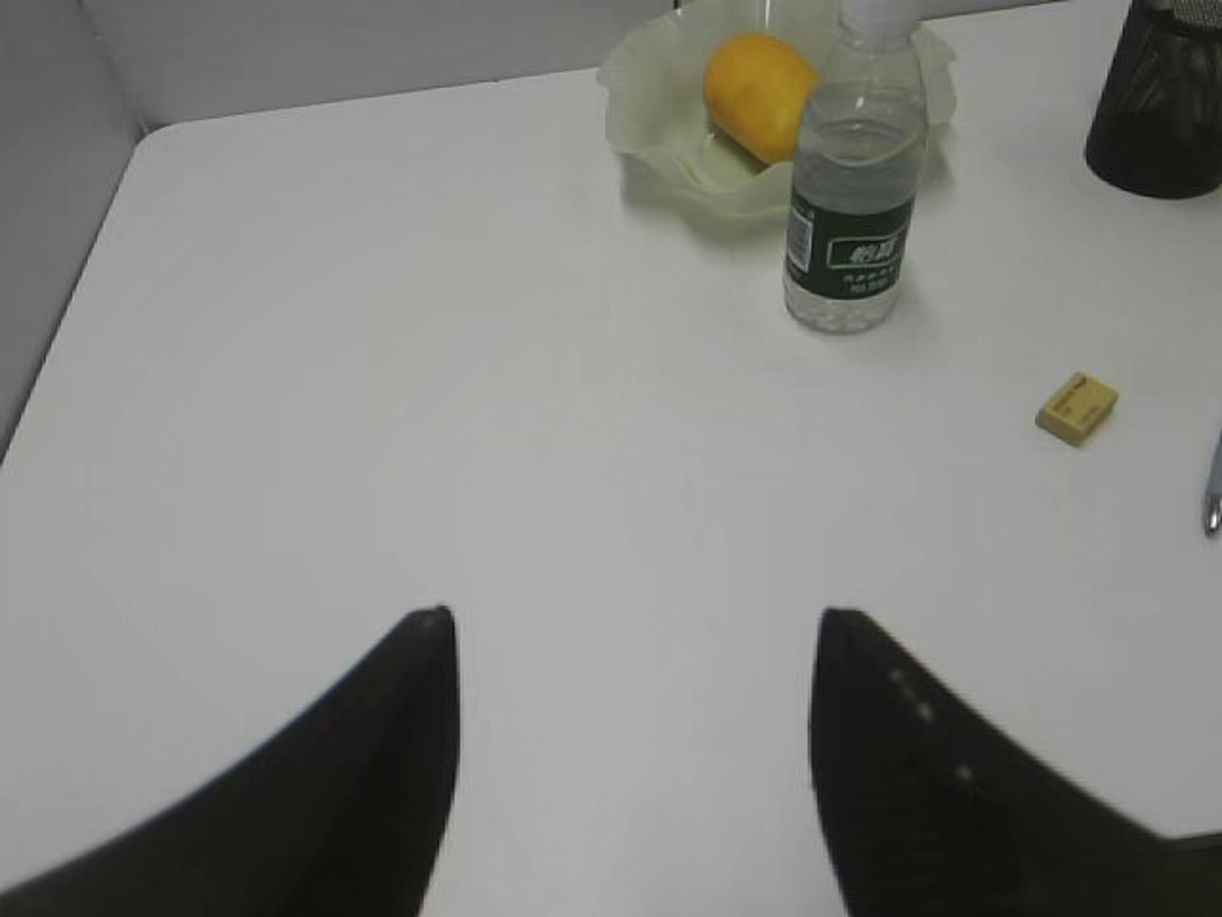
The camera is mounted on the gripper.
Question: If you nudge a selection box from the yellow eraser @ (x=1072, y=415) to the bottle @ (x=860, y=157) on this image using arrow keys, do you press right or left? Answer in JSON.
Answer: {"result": "left"}

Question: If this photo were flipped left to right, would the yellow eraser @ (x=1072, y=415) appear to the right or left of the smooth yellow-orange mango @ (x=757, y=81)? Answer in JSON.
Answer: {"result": "left"}

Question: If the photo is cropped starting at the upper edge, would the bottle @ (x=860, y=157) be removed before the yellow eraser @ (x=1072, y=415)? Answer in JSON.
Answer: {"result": "yes"}

